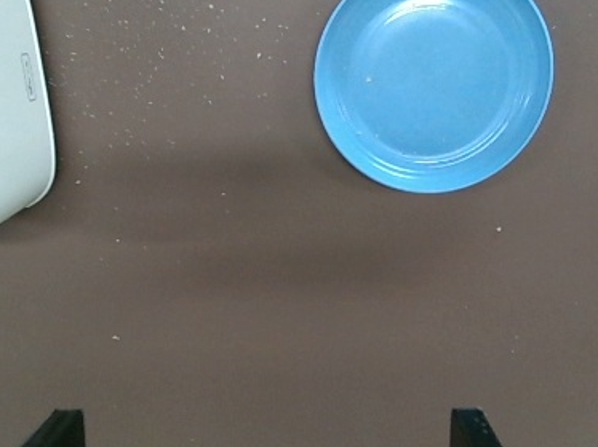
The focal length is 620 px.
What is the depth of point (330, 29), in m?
0.502
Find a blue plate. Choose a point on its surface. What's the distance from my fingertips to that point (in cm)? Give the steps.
Where the fingertips would meet: at (270, 422), depth ≈ 16.4 cm
Blue plate: at (434, 66), depth ≈ 52.5 cm
Ahead = object depth - fingertip depth = 52.5 - 16.4 = 36.1 cm
Right of the fingertips ≈ 11.6 cm
Down from the fingertips ≈ -16.6 cm
Distance = sqrt(ahead^2 + right^2 + down^2) = sqrt(36.1^2 + 11.6^2 + (-16.6)^2) = 41.4 cm
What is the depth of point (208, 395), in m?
0.617
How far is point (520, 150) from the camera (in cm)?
52.5
